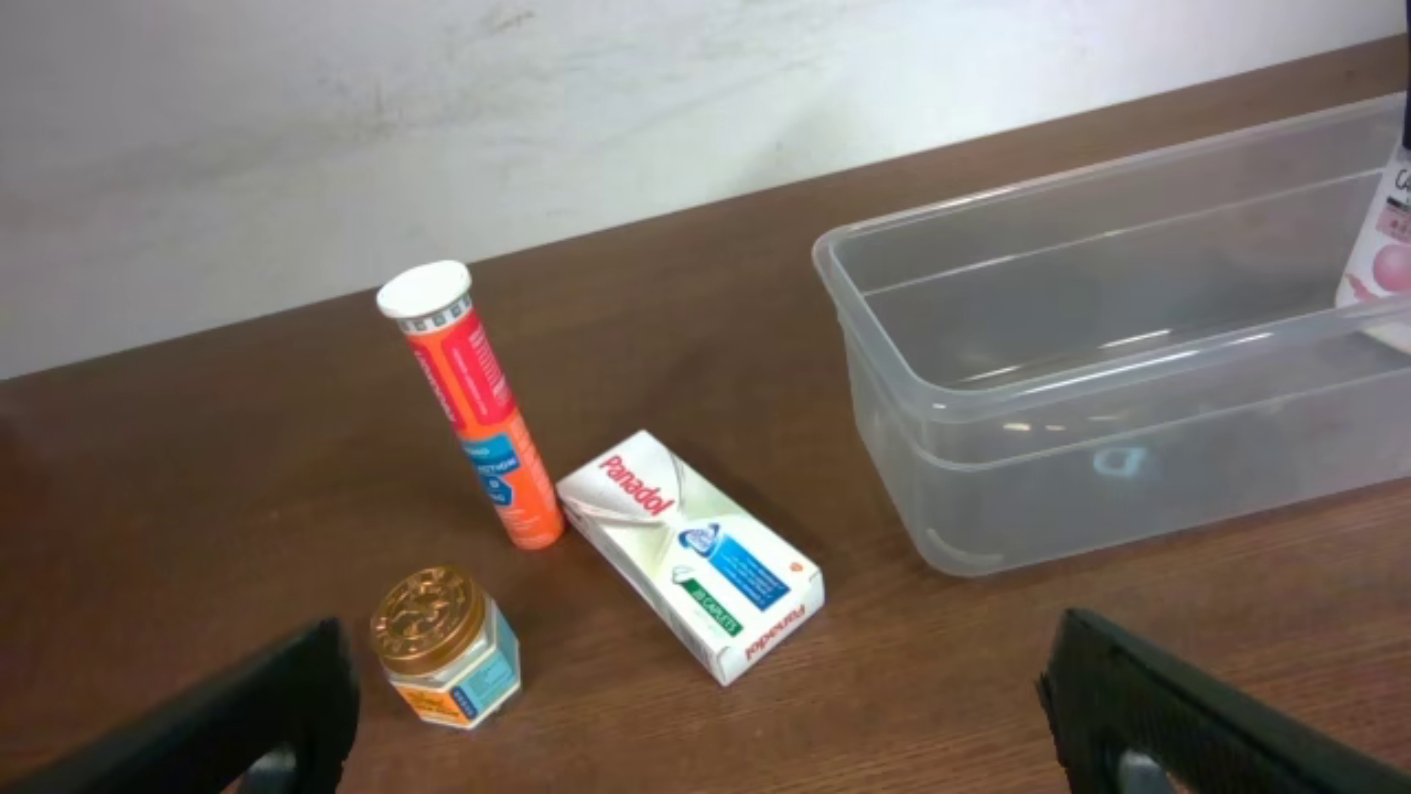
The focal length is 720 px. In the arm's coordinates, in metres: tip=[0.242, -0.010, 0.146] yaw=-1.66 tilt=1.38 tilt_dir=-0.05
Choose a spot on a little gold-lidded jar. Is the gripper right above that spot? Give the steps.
Little gold-lidded jar: pixel (444, 638)
Where the gripper would land: below the picture
Error right in the picture: about -0.110 m
Error up in the picture: about 0.090 m
Picture right, in the arm's axes = (cos(yaw), sin(yaw)) = (cos(-1.66), sin(-1.66)) = (-0.089, -0.996)
Picture up, in the arm's axes = (-sin(yaw), cos(yaw)) = (0.996, -0.089)
Move = error right * picture right + error up * picture up = -0.110 * (-0.089, -0.996) + 0.090 * (0.996, -0.089) = (0.099, 0.102) m
Target = tip + move = (0.242, -0.010) + (0.099, 0.102) = (0.341, 0.092) m
Distance to move = sqrt(0.099^2 + 0.102^2) = 0.142 m
Lined up (within 0.02 m)? 0.142 >= 0.02, so no
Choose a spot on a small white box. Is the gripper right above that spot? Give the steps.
Small white box: pixel (728, 583)
Where the gripper would land: below the picture
Error right in the picture: about -0.015 m
Error up in the picture: about 0.116 m
Picture right, in the arm's axes = (cos(yaw), sin(yaw)) = (cos(-1.66), sin(-1.66)) = (-0.089, -0.996)
Picture up, in the arm's axes = (-sin(yaw), cos(yaw)) = (0.996, -0.089)
Move = error right * picture right + error up * picture up = -0.015 * (-0.089, -0.996) + 0.116 * (0.996, -0.089) = (0.117, 0.005) m
Target = tip + move = (0.242, -0.010) + (0.117, 0.005) = (0.359, -0.005) m
Distance to move = sqrt(0.117^2 + 0.005^2) = 0.117 m
Lined up (within 0.02 m)? 0.117 >= 0.02, so no
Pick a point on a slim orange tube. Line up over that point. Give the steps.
Slim orange tube: pixel (424, 298)
Where the gripper would land: below the picture
Error right in the picture: about -0.106 m
Error up in the picture: about 0.169 m
Picture right, in the arm's axes = (cos(yaw), sin(yaw)) = (cos(-1.66), sin(-1.66)) = (-0.089, -0.996)
Picture up, in the arm's axes = (-sin(yaw), cos(yaw)) = (0.996, -0.089)
Move = error right * picture right + error up * picture up = -0.106 * (-0.089, -0.996) + 0.169 * (0.996, -0.089) = (0.178, 0.091) m
Target = tip + move = (0.242, -0.010) + (0.178, 0.091) = (0.420, 0.081) m
Distance to move = sqrt(0.178^2 + 0.091^2) = 0.200 m
Lined up already (within 0.02 m)? 0.200 >= 0.02, so no
